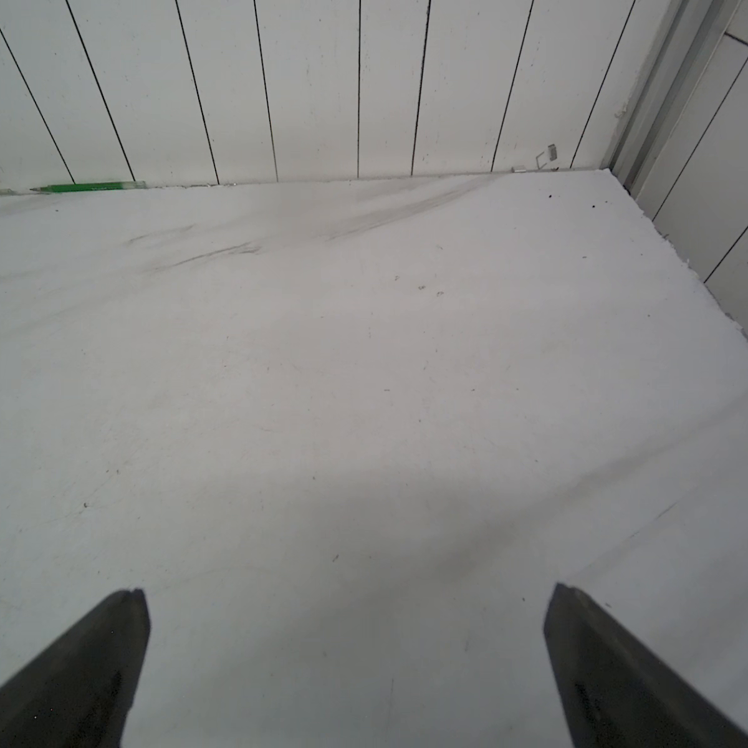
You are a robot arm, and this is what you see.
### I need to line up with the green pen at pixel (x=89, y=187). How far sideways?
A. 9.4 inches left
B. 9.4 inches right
A

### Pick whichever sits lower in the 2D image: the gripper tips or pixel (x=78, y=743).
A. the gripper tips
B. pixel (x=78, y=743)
B

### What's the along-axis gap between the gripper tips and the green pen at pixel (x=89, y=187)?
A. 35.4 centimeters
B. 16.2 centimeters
A

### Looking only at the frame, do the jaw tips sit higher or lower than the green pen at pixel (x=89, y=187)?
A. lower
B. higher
A

